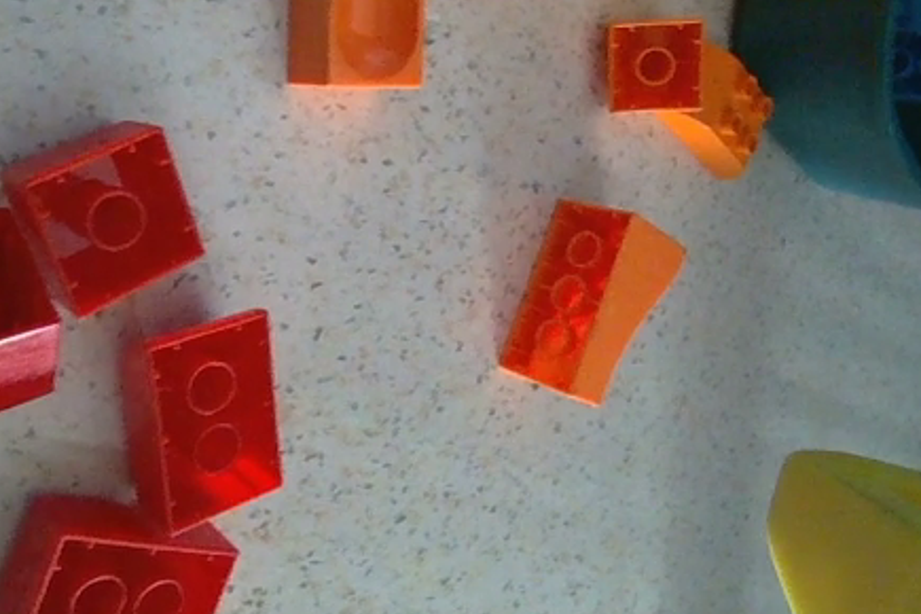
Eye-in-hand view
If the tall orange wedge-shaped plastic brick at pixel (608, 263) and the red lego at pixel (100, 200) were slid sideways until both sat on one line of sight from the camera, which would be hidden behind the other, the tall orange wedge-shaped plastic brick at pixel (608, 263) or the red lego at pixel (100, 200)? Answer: the tall orange wedge-shaped plastic brick
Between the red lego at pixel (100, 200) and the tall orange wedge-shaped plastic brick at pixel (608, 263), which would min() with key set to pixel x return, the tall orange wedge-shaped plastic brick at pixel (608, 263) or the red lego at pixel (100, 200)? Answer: the red lego
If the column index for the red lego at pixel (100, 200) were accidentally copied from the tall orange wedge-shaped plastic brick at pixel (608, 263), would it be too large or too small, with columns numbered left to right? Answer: too large
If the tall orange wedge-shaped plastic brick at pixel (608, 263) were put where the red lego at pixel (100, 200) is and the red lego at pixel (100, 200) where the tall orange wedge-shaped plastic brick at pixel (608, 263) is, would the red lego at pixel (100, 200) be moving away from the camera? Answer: yes
